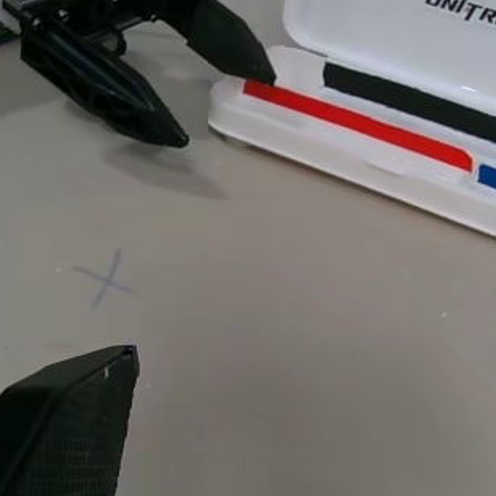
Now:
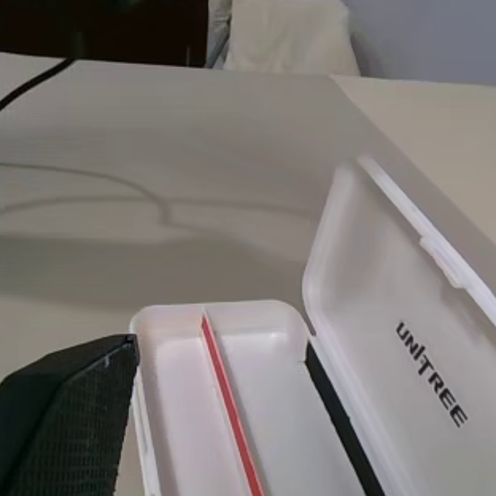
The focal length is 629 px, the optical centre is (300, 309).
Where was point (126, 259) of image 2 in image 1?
out of view
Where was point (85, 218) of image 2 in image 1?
out of view
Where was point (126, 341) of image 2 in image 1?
on the gripper
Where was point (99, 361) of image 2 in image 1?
on the gripper
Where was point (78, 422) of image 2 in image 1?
on the gripper
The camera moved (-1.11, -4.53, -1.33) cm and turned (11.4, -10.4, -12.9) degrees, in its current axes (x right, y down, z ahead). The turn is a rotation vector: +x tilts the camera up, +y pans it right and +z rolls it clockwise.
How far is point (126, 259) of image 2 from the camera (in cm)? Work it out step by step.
Match in image 1: out of view, so can't triangulate
Depth ≈ 38.2 cm
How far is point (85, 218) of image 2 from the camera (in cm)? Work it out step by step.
Match in image 1: out of view, so can't triangulate
Depth ≈ 41.0 cm
